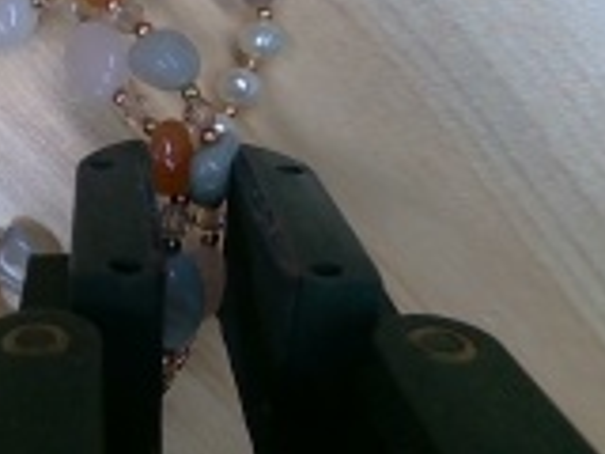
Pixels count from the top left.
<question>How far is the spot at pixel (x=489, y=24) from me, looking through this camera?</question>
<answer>0.122 m</answer>
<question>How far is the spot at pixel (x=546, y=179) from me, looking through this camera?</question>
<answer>0.129 m</answer>
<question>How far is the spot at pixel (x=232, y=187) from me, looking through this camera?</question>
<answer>0.101 m</answer>
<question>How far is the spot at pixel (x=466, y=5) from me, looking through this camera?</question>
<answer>0.121 m</answer>
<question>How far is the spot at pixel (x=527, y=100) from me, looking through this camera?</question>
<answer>0.126 m</answer>
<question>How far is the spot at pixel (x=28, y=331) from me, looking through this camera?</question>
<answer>0.071 m</answer>
